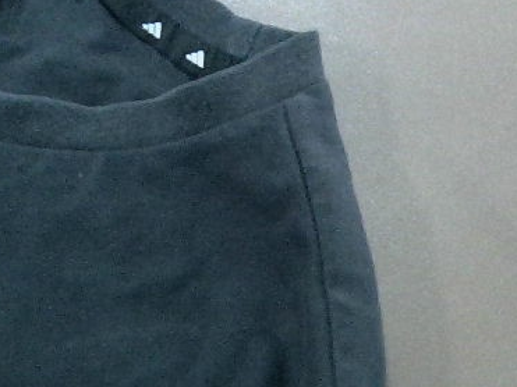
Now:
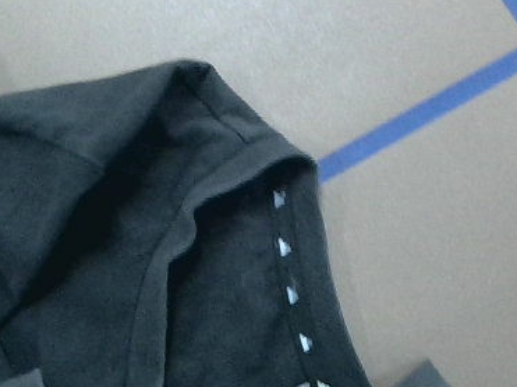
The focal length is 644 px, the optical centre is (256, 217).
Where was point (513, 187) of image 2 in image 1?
out of view
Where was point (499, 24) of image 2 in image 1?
out of view
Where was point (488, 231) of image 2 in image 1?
out of view
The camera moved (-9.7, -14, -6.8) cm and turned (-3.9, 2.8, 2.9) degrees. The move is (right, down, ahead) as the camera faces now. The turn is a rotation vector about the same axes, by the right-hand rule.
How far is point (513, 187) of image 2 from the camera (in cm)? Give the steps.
Same point in image 1: out of view, so can't triangulate
Depth ≈ 27.7 cm
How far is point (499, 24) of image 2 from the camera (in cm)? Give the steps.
Same point in image 1: out of view, so can't triangulate
Depth ≈ 29.2 cm
